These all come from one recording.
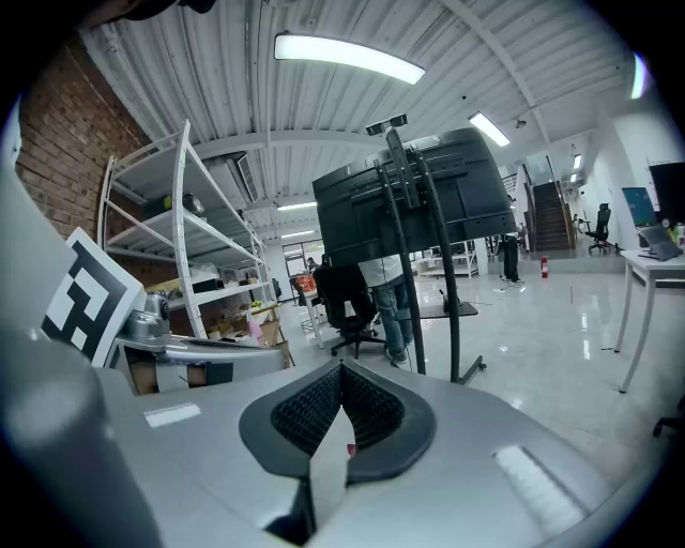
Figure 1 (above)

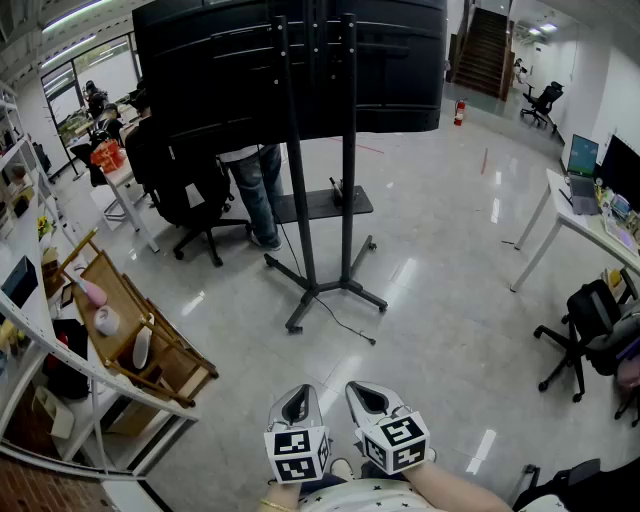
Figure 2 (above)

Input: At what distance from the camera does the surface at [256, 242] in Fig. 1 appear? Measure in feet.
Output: Somewhere near 9.4 feet.
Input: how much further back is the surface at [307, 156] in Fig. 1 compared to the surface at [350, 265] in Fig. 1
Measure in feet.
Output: It's 2.5 feet farther away.
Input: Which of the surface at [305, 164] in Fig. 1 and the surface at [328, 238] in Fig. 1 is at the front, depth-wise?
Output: That would be the surface at [328, 238] in Fig. 1.
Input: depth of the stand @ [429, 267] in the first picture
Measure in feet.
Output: Looks like 16.4 feet.
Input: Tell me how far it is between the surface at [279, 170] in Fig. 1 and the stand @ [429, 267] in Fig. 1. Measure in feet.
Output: I get 16.4 feet.
